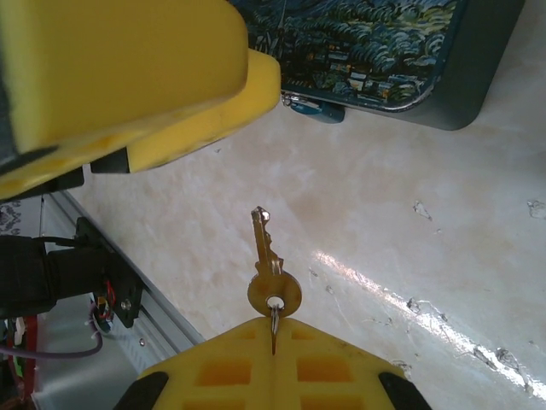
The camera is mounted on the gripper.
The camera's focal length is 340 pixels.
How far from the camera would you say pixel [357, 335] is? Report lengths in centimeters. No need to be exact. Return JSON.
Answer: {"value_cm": 21}
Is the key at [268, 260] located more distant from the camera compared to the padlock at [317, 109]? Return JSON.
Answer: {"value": false}
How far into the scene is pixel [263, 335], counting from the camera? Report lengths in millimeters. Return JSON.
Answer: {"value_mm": 80}
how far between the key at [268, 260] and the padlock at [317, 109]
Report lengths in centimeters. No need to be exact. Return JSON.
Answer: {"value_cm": 12}
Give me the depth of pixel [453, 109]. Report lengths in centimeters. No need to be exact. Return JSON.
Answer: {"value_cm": 14}
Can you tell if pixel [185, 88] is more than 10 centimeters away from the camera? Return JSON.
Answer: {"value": false}
